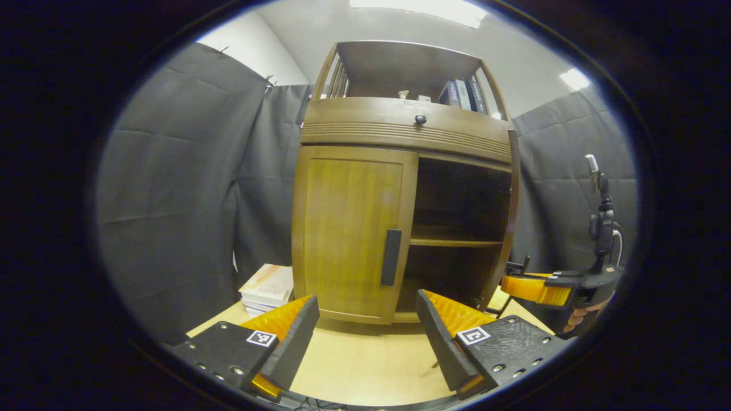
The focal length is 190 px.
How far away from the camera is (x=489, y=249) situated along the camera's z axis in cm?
45.7

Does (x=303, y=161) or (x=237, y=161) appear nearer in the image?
(x=303, y=161)

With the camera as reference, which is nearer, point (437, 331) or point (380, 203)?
point (437, 331)

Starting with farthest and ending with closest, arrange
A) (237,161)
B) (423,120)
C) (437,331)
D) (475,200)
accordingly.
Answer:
1. (237,161)
2. (475,200)
3. (423,120)
4. (437,331)

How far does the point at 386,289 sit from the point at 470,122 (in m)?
0.561

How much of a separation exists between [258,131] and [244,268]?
0.977 metres

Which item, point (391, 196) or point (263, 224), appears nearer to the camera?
point (391, 196)

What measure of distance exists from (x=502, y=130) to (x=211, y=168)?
121.3 centimetres

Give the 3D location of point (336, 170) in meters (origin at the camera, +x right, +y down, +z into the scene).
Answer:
(-0.068, -0.102, 0.431)

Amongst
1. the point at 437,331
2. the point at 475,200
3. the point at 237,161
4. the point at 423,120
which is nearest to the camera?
the point at 437,331

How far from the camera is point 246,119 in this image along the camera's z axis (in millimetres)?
845

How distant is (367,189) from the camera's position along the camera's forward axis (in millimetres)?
428

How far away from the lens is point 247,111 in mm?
839

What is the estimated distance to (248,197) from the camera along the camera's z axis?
0.897m

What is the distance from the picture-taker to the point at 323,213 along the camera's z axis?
44.3 cm

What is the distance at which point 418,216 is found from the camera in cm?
78.4

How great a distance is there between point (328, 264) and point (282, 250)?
617 mm

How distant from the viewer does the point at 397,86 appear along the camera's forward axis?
0.712 metres

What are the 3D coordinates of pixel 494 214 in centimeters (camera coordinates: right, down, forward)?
(40.0, 2.2, 45.9)

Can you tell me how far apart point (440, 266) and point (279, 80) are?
186.1 cm

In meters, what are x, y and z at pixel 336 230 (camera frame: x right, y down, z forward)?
(-0.071, 0.064, 0.445)

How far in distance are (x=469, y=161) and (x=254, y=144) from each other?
112.0 cm

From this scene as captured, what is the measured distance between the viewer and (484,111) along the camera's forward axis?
461 millimetres
